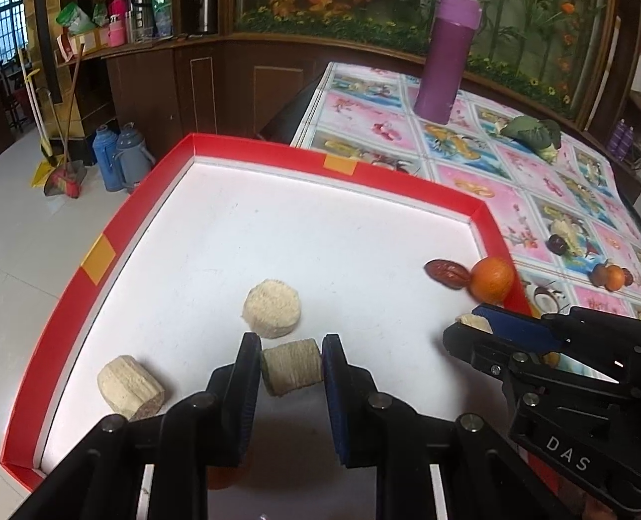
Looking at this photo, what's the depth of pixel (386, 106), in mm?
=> 444
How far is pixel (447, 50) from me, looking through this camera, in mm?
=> 349
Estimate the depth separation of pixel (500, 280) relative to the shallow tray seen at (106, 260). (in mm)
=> 35
